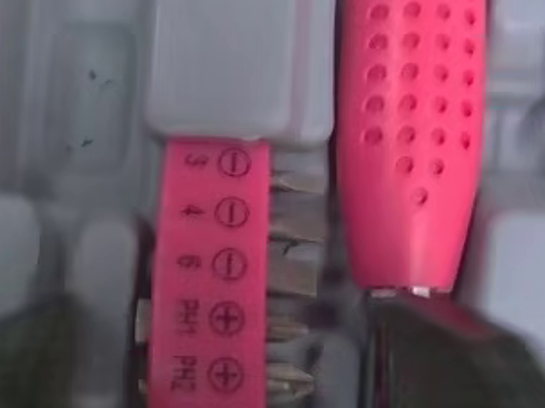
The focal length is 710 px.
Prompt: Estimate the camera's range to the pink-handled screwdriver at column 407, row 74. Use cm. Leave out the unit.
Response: 10.6

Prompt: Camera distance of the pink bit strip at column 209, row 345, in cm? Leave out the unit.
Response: 9.7

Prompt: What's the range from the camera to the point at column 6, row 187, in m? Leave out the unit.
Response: 0.104

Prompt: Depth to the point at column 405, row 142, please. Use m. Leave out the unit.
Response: 0.103

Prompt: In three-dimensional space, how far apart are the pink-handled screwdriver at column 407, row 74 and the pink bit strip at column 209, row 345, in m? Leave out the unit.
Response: 0.048

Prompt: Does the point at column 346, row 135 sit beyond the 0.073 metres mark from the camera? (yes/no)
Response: Yes

